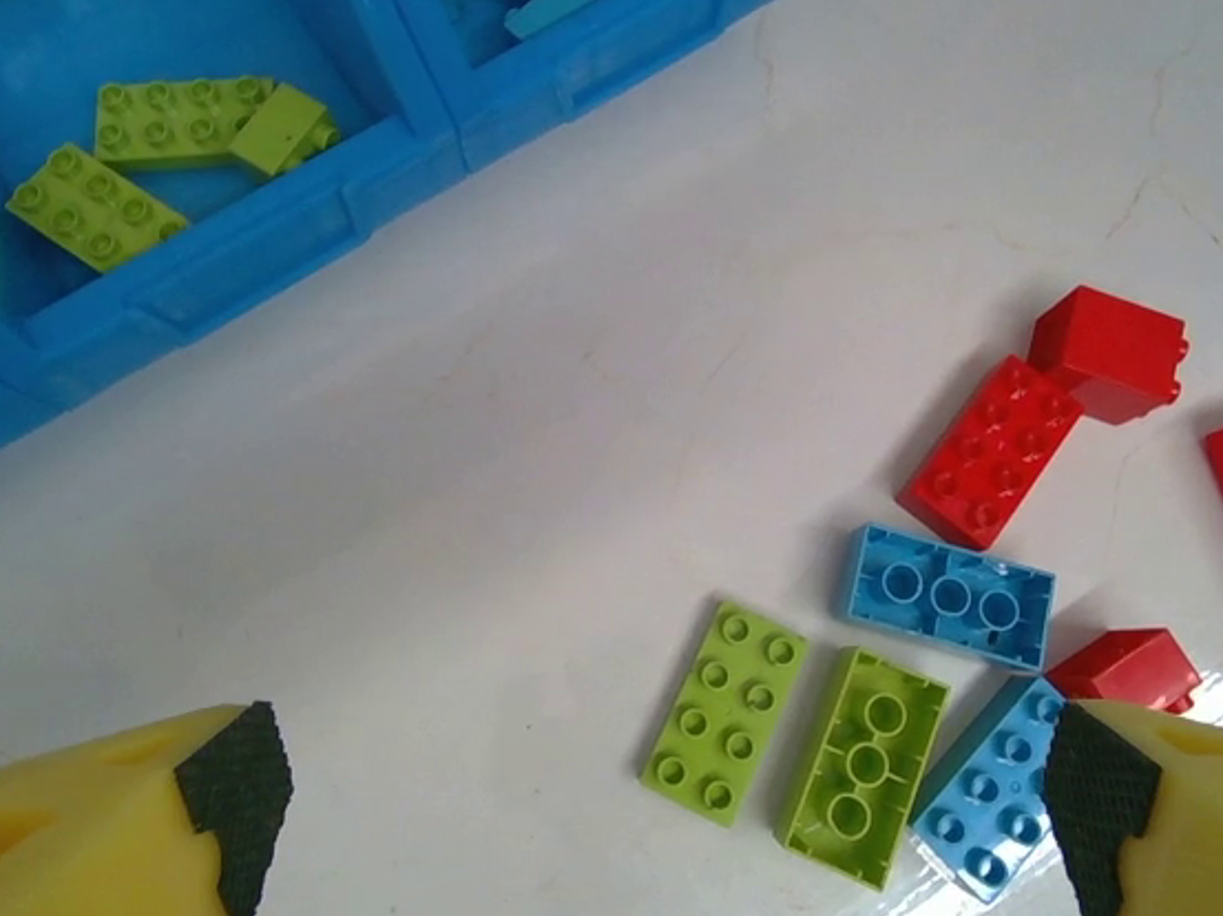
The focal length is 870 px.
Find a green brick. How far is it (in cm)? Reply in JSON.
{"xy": [722, 722], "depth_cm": 27.6}
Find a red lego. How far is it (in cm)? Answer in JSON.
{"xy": [971, 481], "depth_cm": 29.1}
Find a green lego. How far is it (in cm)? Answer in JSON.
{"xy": [74, 202], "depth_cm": 29.8}
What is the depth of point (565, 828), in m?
0.27
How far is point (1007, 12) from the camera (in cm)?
36.4
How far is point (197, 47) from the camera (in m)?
0.34
